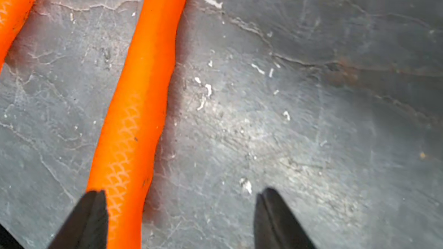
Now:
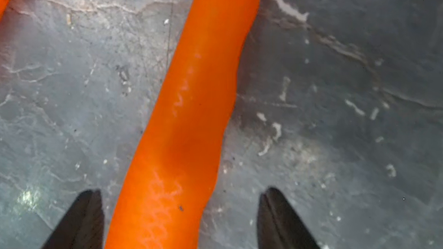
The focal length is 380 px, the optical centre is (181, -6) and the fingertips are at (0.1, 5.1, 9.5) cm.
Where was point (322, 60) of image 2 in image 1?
[234, 35]
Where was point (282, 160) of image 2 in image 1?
[213, 113]
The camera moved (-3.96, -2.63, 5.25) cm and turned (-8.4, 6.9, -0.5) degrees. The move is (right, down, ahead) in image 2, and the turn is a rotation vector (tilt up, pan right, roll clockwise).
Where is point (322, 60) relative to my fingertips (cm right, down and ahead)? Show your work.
Same point in image 1: (234, 35)
Lens distortion: small
Without the rotation = (234, 35) rotated by (8.4, -6.9, 0.5) degrees = (188, -21)
Shift in x = 188 - 322 = -134 px
Pixels from centre = 188 - 181 = 7 px
Depth = (focal length * move right - pixels from centre * move ahead) / shift = (380 * (-3.96) - 7 * 5.25) / (-134) = (-1504.8 - 36.75) / (-134) = -1541.55 / (-134) = 11.5 cm
Right of the camera = (x - centre x) * depth / focal length = (322 - 181) * 11.5 / 380 = 4.3 cm
Down from the camera = (y - centre y) * depth / focal length = (60 - (-6)) * 11.5 / 380 = 2.0 cm
From the fingertips = (right, down, depth) - fingertips = (4.3, 2.0, 11.5) - (0.1, 5.1, 9.5) = (4.2, -3.1, 2.0) cm
Between the fingers? no
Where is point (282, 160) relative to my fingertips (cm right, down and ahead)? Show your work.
Same point in image 1: (213, 113)
Lens distortion: small
Without the rotation = (213, 113) rotated by (8.4, -6.9, 0.5) degrees = (166, 54)
Shift in x = 166 - 282 = -116 px
Pixels from centre = 166 - 181 = -15 px
Depth = (focal length * move right - pixels from centre * move ahead) / shift = (380 * (-3.96) - (-15) * 5.25) / (-116) = (-1504.8 - (-78.75)) / (-116) = -1426.05 / (-116) = 12.3 cm
Right of the camera ~ 3.2 cm
Down from the camera ~ 5.0 cm
From the fingertips = (right, down, depth) - fingertips = (3.2, 5.0, 12.3) - (0.1, 5.1, 9.5) = (3.1, -0.1, 2.8) cm
Between the fingers? no
